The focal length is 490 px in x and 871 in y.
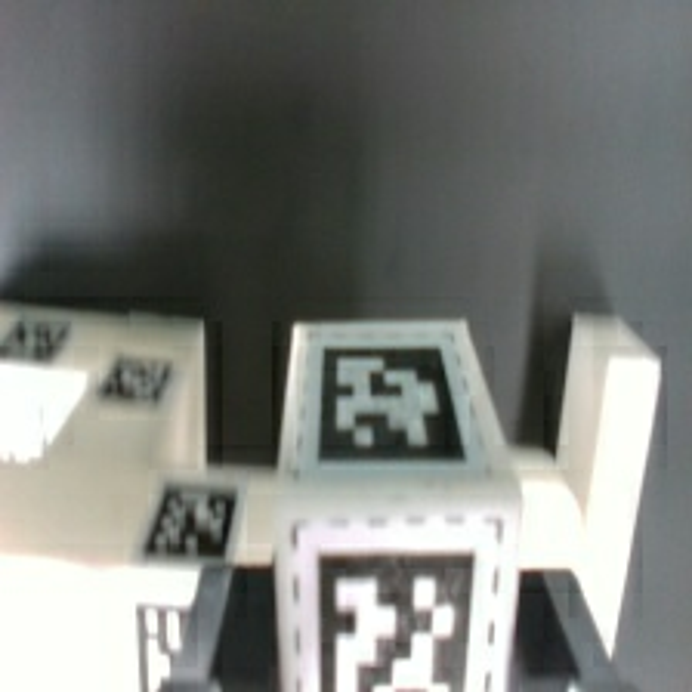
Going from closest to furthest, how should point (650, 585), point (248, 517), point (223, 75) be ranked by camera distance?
point (248, 517) → point (223, 75) → point (650, 585)

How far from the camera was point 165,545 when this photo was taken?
125 millimetres

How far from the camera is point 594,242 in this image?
206mm

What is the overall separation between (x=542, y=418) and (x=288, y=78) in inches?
5.45

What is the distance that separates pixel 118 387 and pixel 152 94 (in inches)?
2.56

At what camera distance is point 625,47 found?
191 mm

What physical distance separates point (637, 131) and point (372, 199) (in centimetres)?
10.8

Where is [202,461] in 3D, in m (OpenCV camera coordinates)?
(-0.065, 0.030, 0.214)

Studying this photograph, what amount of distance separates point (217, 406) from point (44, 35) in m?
0.10

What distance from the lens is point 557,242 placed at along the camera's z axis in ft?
0.67

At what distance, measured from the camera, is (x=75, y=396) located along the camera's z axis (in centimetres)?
18.3

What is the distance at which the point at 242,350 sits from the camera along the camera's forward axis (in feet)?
0.69

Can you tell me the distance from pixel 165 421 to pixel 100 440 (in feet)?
0.06

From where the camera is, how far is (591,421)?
0.19 metres

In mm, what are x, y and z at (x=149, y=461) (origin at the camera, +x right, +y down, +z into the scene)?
(-61, 21, 149)

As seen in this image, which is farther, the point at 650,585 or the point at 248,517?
the point at 650,585

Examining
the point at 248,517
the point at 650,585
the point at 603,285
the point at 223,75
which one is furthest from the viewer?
the point at 650,585

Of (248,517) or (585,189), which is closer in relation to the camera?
(248,517)

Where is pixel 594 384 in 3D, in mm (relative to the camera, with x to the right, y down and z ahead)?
(96, 10, 193)

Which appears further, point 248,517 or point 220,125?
point 220,125

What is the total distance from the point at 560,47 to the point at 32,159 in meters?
0.21

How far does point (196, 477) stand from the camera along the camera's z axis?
144mm

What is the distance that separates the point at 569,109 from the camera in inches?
7.66
